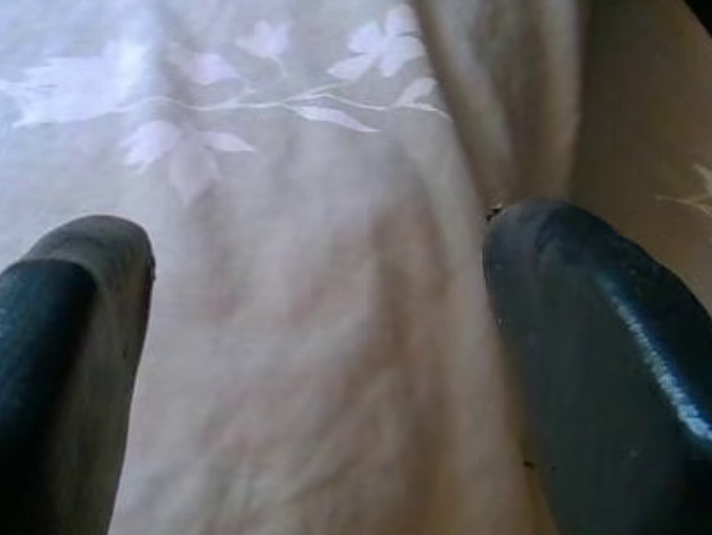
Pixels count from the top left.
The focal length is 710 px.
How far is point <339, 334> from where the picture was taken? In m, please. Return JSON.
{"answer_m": 0.213}
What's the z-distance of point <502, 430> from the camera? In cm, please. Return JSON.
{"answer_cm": 21.0}
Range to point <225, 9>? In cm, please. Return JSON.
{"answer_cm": 30.4}
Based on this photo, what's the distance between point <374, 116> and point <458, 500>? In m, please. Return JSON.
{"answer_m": 0.137}
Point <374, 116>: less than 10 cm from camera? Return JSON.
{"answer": false}
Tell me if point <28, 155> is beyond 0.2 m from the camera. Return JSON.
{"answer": true}
